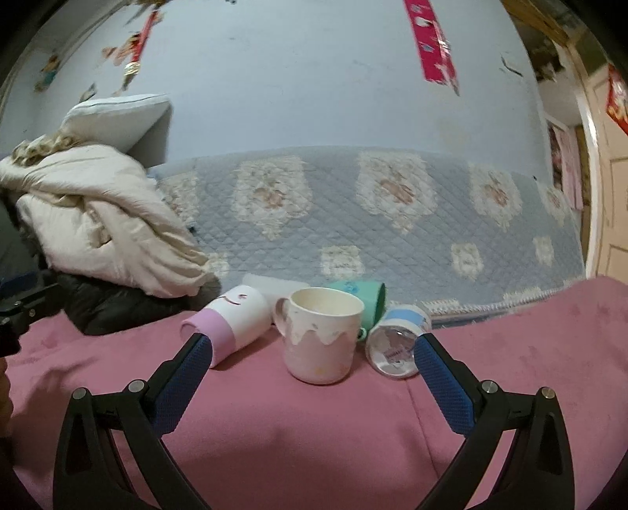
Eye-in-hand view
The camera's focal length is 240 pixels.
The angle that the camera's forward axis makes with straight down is 78°.
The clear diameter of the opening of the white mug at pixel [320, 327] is 7.4 cm.
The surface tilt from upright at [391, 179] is 14°.
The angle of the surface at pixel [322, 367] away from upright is 1°.
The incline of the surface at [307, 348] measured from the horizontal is 89°.
